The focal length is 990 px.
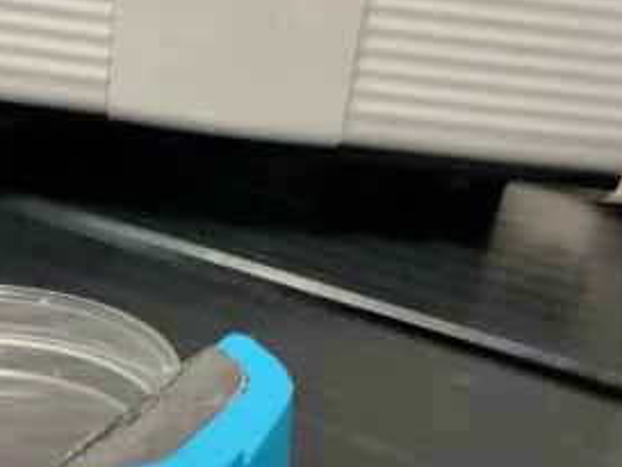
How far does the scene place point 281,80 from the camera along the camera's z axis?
0.352m

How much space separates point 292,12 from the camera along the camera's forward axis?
1.123ft

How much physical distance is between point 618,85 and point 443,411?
0.146 m

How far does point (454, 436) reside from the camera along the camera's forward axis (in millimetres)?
278

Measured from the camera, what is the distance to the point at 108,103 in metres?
0.357

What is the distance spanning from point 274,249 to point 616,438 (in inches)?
5.45

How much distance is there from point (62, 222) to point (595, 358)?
0.193m

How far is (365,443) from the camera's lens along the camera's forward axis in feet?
0.879

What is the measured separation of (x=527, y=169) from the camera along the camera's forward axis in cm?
38.9

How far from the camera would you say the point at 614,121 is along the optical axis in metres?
0.368

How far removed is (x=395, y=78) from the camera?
0.355m

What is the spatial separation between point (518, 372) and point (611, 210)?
16.6 centimetres

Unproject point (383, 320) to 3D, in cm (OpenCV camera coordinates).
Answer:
(2.5, 2.9, 33.6)

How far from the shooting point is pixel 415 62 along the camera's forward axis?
35.3 cm

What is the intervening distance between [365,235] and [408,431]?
0.130 m

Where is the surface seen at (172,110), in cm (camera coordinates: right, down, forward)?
(-5.0, -4.4, 35.6)

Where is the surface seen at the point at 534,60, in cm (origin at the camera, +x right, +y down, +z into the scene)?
(7.8, -6.0, 35.5)

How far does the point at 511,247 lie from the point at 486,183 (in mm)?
72
